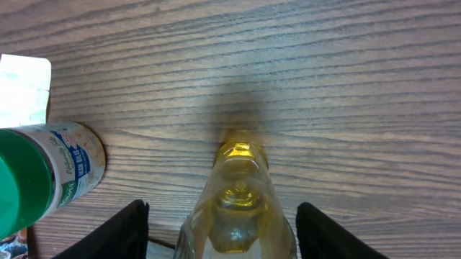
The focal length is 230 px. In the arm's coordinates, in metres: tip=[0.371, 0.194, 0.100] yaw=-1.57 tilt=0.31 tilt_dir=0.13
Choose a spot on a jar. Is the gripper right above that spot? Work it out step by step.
Jar: pixel (52, 153)
Where the gripper would land: (234, 154)
Offset right in the image ~ -0.119 m
Offset up in the image ~ 0.011 m
Image right, in the arm's axes = (cos(yaw), sin(yaw)) = (cos(-1.57), sin(-1.57)) = (0.001, -1.000)
Image up, in the arm's axes = (-sin(yaw), cos(yaw)) = (1.000, 0.001)
Move = offset right * image right + offset up * image up = -0.119 * (0.001, -1.000) + 0.011 * (1.000, 0.001) = (0.011, 0.119) m
Target = tip + move = (0.371, 0.194) + (0.011, 0.119) = (0.382, 0.313) m
Length of the move = sqrt(0.011**2 + 0.119**2) = 0.120 m
Lined up (within 0.02 m)? 0.120 >= 0.02, so no
